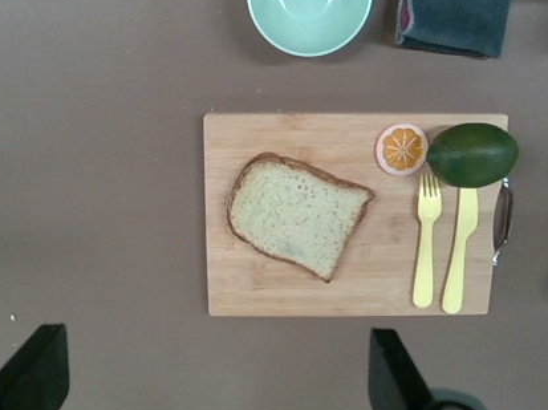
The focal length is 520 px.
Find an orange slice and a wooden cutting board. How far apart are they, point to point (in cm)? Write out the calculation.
Orange slice: at (402, 143), depth ~ 55.3 cm
Wooden cutting board: at (251, 283), depth ~ 59.5 cm
Offset in the image plane ~ 22.9 cm
Depth offset = 59.5 - 55.3 = 4.2 cm
Distance = sqrt(offset in the image plane**2 + depth offset**2) = sqrt(22.9**2 + 4.2**2) = 23.3 cm
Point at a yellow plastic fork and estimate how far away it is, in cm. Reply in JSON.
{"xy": [429, 191], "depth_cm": 56.0}
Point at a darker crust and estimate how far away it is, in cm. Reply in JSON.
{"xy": [267, 157], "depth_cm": 55.4}
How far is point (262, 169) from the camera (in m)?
0.55
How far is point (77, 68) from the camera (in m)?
0.56
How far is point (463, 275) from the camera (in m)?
0.59
